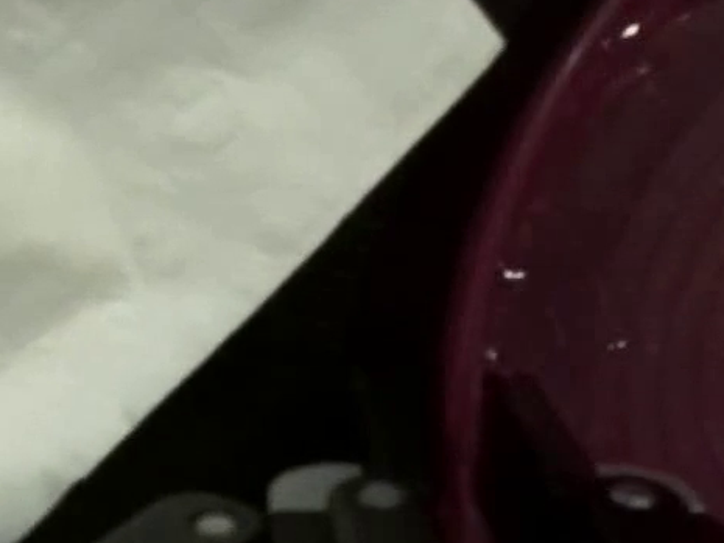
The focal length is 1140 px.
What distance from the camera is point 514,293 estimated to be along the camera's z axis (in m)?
0.184

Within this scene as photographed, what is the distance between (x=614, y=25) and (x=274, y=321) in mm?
65

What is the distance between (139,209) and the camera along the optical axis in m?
0.148

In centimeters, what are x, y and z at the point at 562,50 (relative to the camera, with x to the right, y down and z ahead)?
(2.8, -3.1, 16.7)

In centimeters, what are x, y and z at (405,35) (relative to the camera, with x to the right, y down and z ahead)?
(0.5, -3.1, 15.1)

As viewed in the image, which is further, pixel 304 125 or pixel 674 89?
pixel 674 89

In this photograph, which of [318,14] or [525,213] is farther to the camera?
[525,213]

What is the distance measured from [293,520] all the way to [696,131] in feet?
0.322

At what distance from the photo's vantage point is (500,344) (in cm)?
18.5

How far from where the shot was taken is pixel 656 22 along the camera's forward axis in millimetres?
181

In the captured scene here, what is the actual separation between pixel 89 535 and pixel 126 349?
3.4cm

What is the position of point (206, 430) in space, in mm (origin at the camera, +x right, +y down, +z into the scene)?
(-23, 24, 169)

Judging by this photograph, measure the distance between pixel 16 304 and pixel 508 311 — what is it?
0.258 feet

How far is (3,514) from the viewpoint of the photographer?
14.3cm

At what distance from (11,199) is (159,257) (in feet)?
0.070

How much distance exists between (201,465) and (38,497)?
0.031 metres

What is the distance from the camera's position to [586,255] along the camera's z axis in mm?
187

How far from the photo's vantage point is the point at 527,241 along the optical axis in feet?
0.598

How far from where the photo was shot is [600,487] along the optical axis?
13.5cm

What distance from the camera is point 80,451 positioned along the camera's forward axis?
147mm

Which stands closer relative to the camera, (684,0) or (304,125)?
(304,125)
